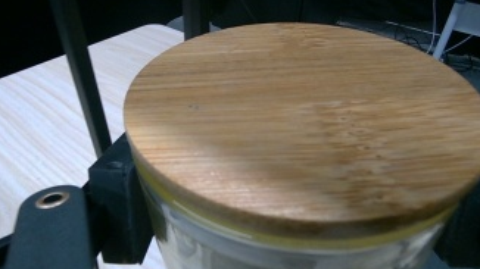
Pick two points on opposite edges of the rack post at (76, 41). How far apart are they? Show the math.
Physical size ~ 1.4 cm
Opposite edges: (62, 46), (86, 39)
Size in the image = sqrt((86 - 62)**2 + (46 - 39)**2) = 25 px
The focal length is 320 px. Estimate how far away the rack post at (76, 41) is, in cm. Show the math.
Depth = focal length * physical size / size in the image = 320 * 1.4 / 25 = 17.9 cm
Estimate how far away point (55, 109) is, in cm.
35.2
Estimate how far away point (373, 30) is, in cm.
210.0
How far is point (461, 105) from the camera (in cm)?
6.7
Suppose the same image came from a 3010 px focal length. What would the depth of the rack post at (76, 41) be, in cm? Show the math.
Depth = focal length * physical size / size in the image = 3010 * 1.4 / 25 = 168.6 cm
